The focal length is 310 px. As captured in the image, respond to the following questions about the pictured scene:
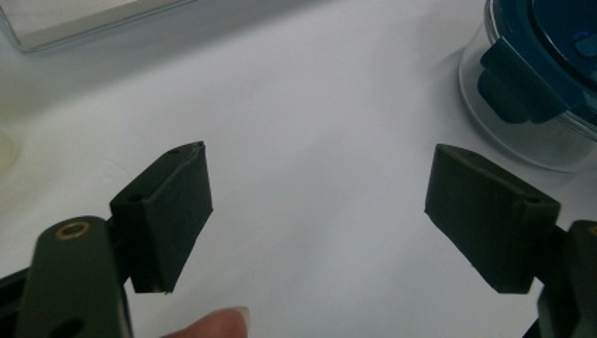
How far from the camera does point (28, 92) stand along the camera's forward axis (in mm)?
181

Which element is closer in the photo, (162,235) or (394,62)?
(162,235)

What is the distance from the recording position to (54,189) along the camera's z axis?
15.9cm

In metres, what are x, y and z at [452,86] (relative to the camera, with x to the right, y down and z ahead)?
(0.120, -0.065, 0.238)

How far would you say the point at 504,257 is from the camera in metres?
0.076

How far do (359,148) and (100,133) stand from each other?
0.515 feet

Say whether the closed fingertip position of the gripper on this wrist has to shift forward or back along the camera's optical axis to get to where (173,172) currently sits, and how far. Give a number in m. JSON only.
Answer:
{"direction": "back", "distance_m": 0.025}

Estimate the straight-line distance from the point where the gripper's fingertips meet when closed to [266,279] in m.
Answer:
0.081

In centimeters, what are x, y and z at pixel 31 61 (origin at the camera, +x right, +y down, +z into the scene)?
(-16.7, -6.8, 19.0)

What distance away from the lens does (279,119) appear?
200 mm

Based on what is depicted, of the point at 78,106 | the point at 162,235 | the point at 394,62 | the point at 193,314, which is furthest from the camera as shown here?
the point at 394,62

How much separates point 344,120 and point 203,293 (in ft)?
0.444

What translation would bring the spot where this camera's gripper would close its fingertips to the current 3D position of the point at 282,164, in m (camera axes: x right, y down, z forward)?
(-0.015, 0.001, 0.079)

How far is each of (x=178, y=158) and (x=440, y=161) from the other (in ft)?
0.268

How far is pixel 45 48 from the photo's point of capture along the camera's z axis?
7.64 inches

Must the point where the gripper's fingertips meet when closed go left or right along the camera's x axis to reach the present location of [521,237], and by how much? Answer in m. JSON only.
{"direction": "right", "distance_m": 0.049}

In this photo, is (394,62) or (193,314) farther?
(394,62)

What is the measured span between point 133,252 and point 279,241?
99 millimetres

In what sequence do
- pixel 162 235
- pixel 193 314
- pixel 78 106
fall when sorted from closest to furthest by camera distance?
pixel 162 235, pixel 193 314, pixel 78 106

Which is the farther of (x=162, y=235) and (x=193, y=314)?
(x=193, y=314)

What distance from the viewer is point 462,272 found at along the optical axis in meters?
0.175

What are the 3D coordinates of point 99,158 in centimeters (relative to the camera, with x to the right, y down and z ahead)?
(-11.2, -0.6, 17.0)

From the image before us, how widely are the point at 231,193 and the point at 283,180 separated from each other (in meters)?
0.031

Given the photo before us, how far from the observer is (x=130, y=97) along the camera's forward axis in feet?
0.622

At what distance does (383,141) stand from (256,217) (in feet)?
0.324

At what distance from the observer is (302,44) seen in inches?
9.12

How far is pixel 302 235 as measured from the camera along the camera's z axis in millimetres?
169
